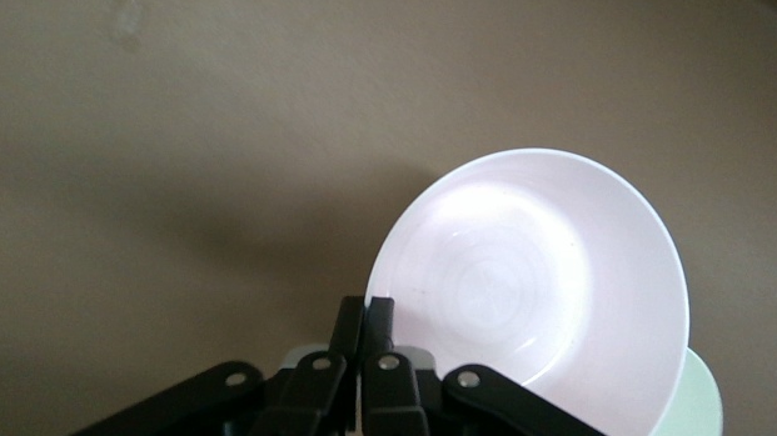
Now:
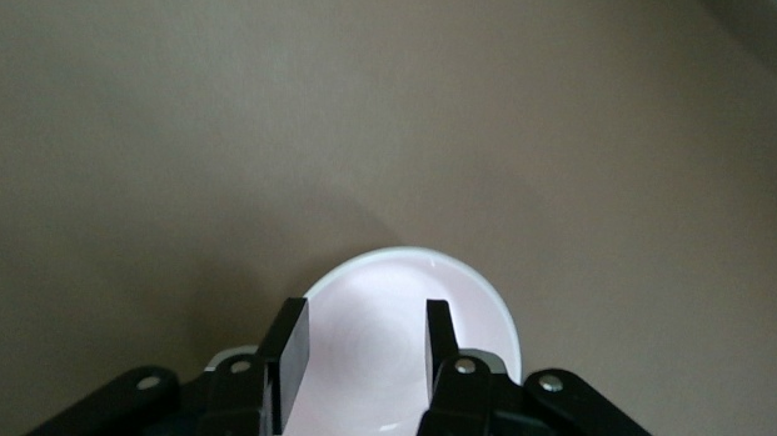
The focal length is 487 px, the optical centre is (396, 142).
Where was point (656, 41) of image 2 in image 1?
[738, 70]
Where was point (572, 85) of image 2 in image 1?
[678, 140]
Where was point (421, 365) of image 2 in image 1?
[628, 413]
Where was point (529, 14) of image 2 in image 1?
[628, 94]
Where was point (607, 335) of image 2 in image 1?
[755, 328]
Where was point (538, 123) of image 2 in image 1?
[659, 184]
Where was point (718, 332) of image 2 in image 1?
out of view
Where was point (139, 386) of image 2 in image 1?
on the gripper
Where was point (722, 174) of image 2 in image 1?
out of view
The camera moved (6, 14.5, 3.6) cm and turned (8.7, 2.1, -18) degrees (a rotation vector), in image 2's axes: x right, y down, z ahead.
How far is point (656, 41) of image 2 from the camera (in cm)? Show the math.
Match in image 1: (738, 70)
Lens distortion: small
Corrected for the turn = (738, 70) rotated by (-8.7, -2.1, 18) degrees = (708, 248)
Parallax in y = 248 - 41 = 207 px
Pixels from centre = 248 - 142 = 106 px
Depth = (focal length * move down - pixels from centre * move ahead) / parallax = (487 * 14.5 - 106 * 3.6) / 207 = (7061.5 - 381.6) / 207 = 6679.9 / 207 = 32.3 cm
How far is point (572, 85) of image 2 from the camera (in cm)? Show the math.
Match in image 1: (678, 140)
Lens distortion: small
Corrected for the turn = (678, 140) rotated by (-8.7, -2.1, 18) degrees = (637, 298)
Parallax in y = 298 - 85 = 213 px
Pixels from centre = 298 - 142 = 156 px
Depth = (focal length * move down - pixels from centre * move ahead) / parallax = (487 * 14.5 - 156 * 3.6) / 213 = (7061.5 - 561.6) / 213 = 6499.9 / 213 = 30.5 cm
